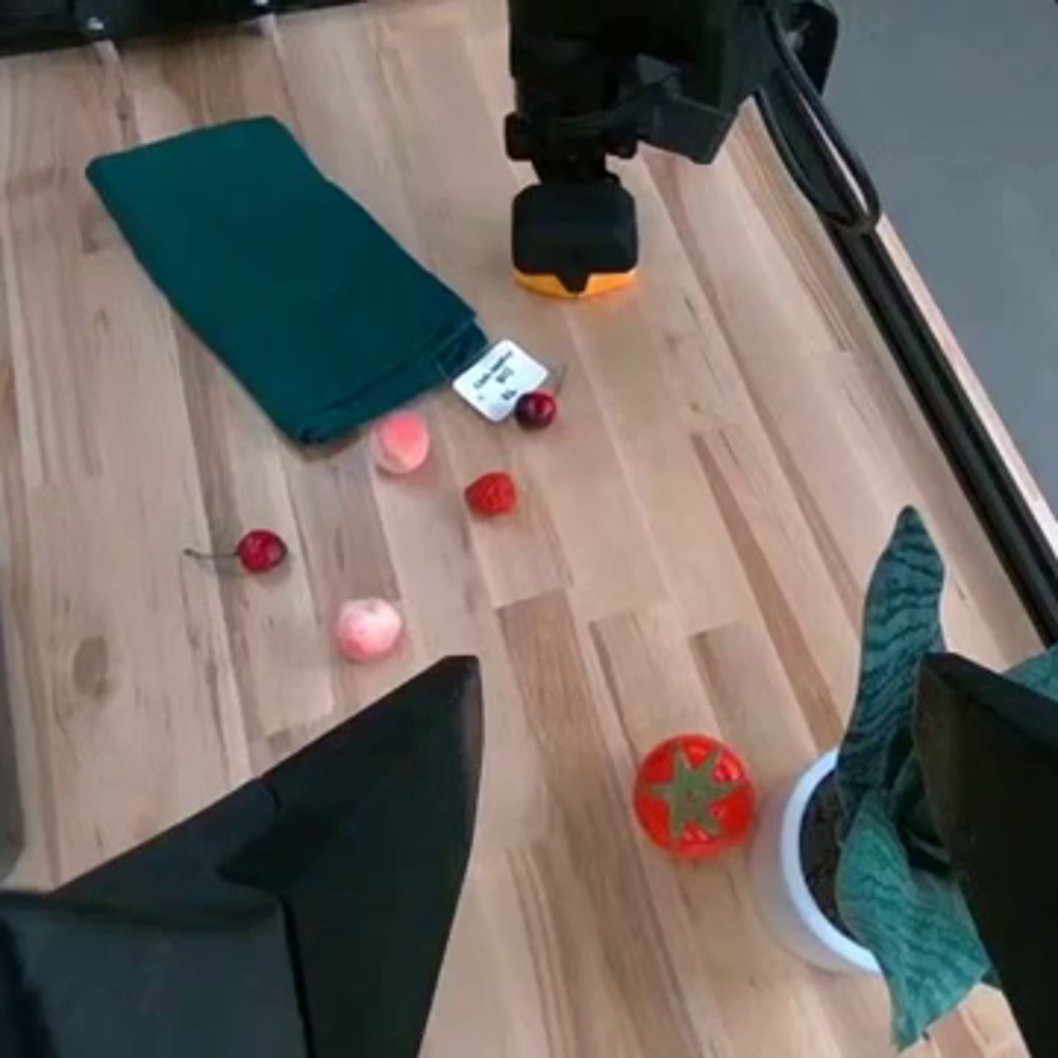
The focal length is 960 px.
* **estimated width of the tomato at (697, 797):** 53 mm
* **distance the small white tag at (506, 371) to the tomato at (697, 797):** 267 mm
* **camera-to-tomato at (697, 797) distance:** 422 mm
